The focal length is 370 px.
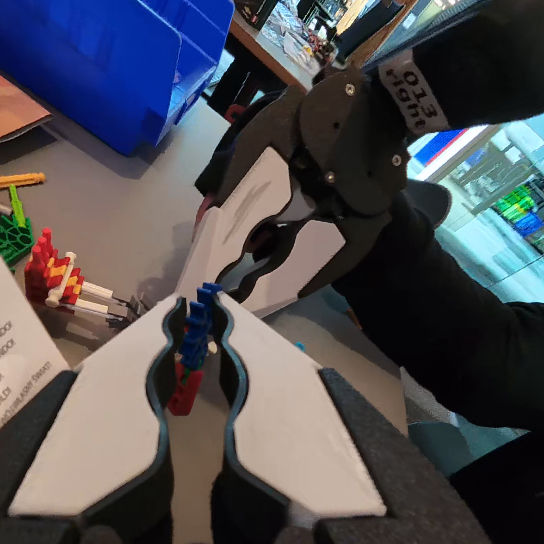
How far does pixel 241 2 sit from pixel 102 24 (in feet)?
4.730

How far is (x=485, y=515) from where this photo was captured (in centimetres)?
34.5

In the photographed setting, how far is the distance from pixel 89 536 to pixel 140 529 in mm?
17

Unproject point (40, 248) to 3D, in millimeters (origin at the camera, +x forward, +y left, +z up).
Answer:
(154, 104, 10)

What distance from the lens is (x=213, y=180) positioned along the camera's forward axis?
0.200 meters

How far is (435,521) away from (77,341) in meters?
0.183

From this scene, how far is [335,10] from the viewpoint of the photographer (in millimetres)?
3381

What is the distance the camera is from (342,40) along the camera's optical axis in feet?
9.590

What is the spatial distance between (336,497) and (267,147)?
16.5 centimetres

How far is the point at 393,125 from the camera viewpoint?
22.7 cm

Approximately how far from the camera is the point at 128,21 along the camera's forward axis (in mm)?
260

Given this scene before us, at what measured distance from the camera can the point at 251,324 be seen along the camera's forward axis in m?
0.113

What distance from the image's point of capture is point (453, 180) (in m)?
4.485

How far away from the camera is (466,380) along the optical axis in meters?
0.374

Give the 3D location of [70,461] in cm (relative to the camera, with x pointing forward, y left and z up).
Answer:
(6.0, 3.8, -3.6)

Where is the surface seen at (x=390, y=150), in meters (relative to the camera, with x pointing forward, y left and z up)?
(0.226, -0.058, 0.059)
